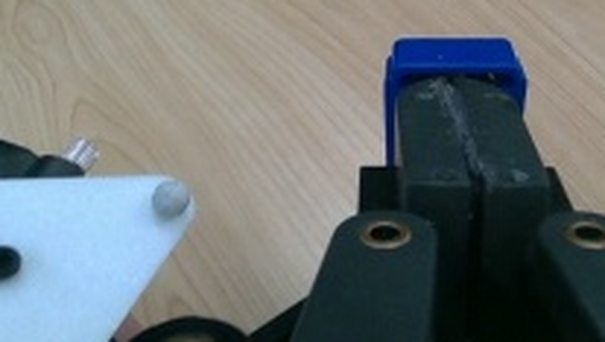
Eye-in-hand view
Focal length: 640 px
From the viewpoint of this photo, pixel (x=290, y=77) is 302 millimeters away.
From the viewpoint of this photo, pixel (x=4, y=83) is 319 millimeters away.
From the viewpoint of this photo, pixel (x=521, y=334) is 79 millimeters away.
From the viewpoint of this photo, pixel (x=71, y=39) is 336 millimeters away.
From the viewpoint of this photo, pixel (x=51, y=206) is 93 millimeters away.
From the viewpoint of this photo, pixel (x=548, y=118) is 269 millimeters away.
